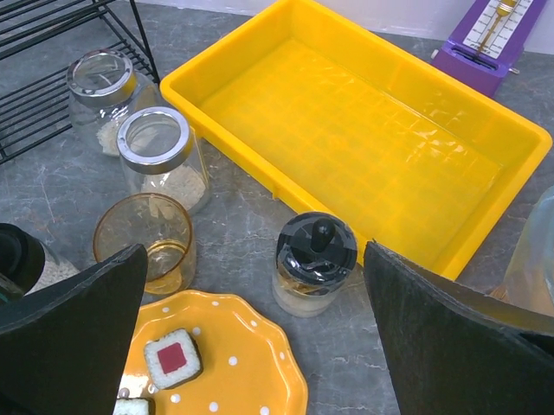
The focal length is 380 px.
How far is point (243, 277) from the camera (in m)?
0.389
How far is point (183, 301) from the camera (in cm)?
35.9
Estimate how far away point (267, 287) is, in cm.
38.4
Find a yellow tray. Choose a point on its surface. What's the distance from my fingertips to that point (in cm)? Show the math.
Where the fingertips would meet: at (253, 251), depth ≈ 14.9 cm
Yellow tray: at (359, 130), depth ≈ 47.2 cm
Forward = object depth - fingertip depth = 47.2 - 14.9 = 32.3 cm
Right of the fingertips ≈ 13.1 cm
Down from the fingertips ≈ -11.6 cm
Total distance = sqrt(forward^2 + right^2 + down^2) = sqrt(32.3^2 + 13.1^2 + (-11.6)^2) = 36.7 cm
